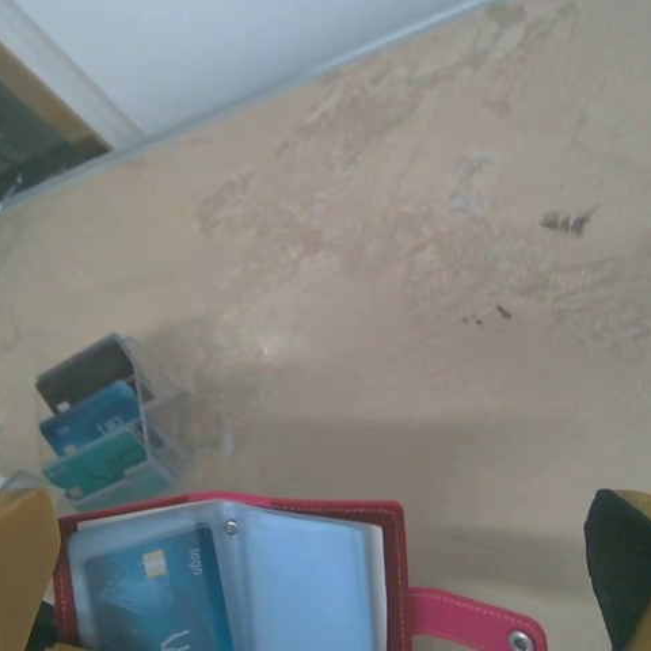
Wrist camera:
**Question:** What's the approach-axis offset to the blue credit card located at (156, 597) from the fingertips? (Unit: centimetres) Round it.
**Answer:** 8 cm.

**Question:** am i left of the blue credit card located at (156, 597)
**Answer:** Nope.

